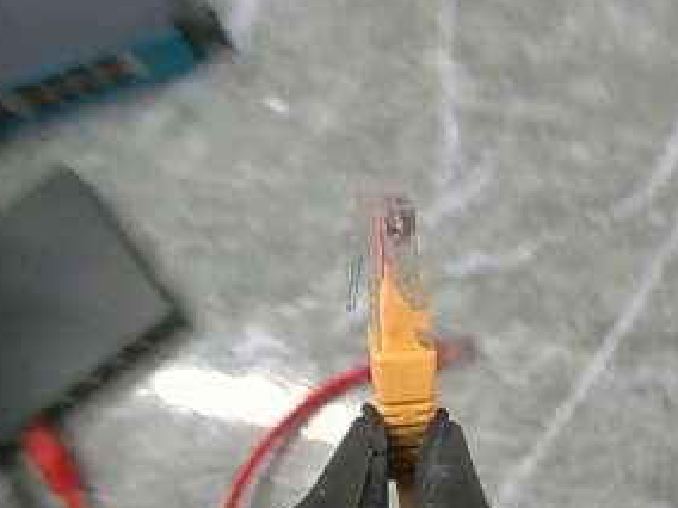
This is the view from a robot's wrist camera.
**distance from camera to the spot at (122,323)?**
The depth is 44.9 centimeters.

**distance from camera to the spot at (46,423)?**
The depth is 45.7 centimeters.

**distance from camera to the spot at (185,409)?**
The depth is 45.5 centimeters.

